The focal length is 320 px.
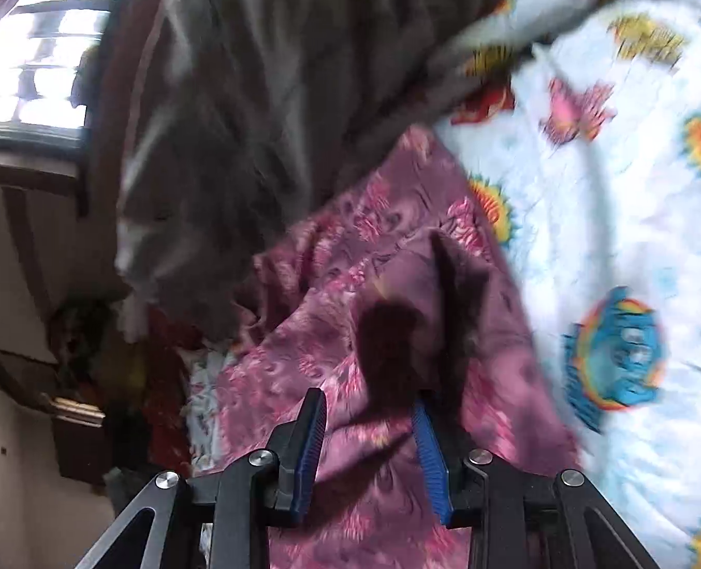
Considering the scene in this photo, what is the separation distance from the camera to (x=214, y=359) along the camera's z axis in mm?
579

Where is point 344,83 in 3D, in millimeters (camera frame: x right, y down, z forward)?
(-5, -138, 186)

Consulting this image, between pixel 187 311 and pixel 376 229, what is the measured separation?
38.1 cm

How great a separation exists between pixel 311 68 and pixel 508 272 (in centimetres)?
17.9

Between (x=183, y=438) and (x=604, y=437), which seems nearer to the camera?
(x=604, y=437)

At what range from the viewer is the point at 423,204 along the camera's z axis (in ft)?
0.540

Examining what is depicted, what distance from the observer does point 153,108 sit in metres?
0.253

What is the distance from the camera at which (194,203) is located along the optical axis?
31.1cm

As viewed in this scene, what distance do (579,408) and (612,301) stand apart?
0.131 ft

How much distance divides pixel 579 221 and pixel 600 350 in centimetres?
4.8

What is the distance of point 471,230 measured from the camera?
0.436 feet

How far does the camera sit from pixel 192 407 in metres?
0.708

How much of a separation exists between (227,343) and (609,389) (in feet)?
1.620

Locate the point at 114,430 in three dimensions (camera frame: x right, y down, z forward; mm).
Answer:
(-875, 504, 833)

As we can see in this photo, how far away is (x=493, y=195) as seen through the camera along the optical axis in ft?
0.453

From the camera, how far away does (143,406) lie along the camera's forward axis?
0.926 metres

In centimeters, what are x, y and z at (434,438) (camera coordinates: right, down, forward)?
(2.4, 4.4, 8.2)

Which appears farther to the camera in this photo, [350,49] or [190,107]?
[190,107]

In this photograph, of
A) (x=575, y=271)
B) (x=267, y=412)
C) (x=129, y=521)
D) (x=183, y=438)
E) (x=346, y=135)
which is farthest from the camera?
(x=183, y=438)

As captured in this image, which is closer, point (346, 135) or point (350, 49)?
point (350, 49)

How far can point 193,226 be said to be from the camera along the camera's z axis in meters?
0.328

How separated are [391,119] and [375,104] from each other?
0.016 meters

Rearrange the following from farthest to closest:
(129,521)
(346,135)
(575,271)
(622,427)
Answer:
(346,135), (575,271), (622,427), (129,521)
